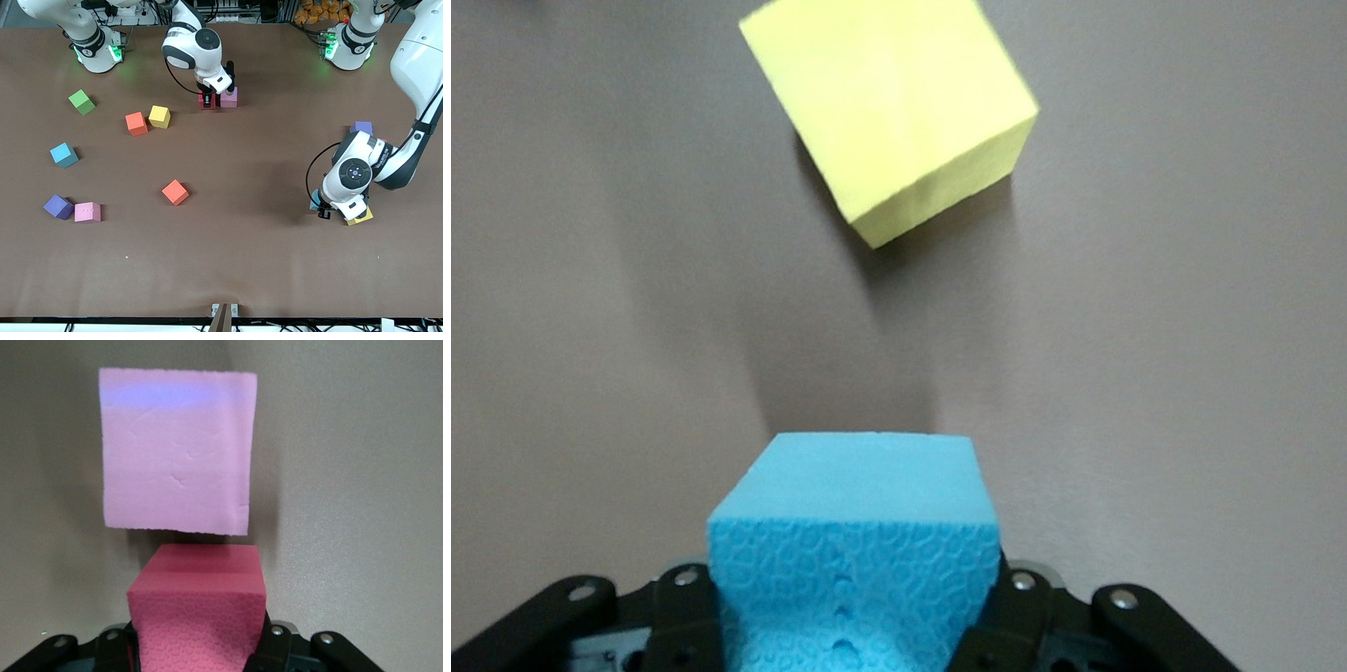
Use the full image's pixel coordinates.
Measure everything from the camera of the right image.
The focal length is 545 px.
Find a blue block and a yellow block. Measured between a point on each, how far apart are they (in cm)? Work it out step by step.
Blue block: at (853, 540), depth: about 10.5 cm
Yellow block: at (888, 105), depth: about 14.6 cm
Offset in the image plane: about 10.3 cm
Depth offset = 14.6 - 10.5 = 4.1 cm
Distance = sqrt(offset in the image plane^2 + depth offset^2) = sqrt(10.3^2 + 4.1^2) = 11.1 cm
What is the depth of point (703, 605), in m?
0.10
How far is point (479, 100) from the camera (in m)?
0.21
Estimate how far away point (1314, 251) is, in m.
0.20
